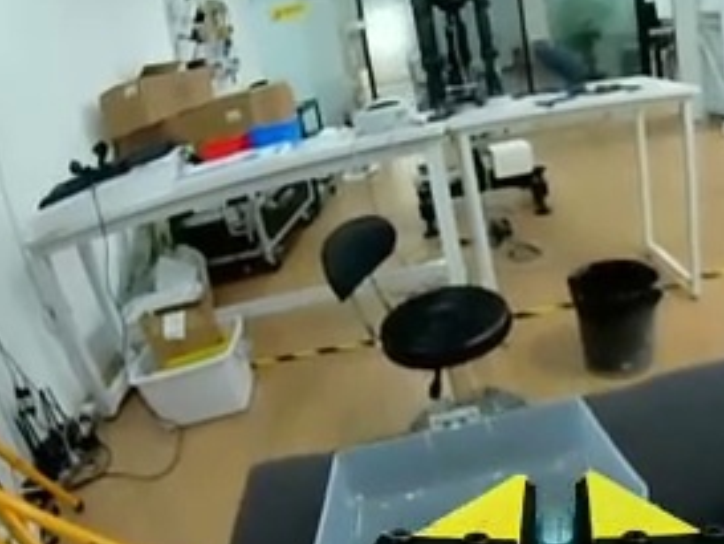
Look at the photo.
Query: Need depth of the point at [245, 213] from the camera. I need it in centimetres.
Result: about 298.8 centimetres
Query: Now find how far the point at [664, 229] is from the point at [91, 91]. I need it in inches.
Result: about 118.5 inches
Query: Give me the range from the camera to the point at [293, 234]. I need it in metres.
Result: about 3.611 metres
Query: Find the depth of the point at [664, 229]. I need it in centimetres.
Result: about 227.8 centimetres
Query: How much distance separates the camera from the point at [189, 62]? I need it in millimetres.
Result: about 3888 millimetres
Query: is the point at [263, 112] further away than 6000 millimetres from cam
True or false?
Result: false
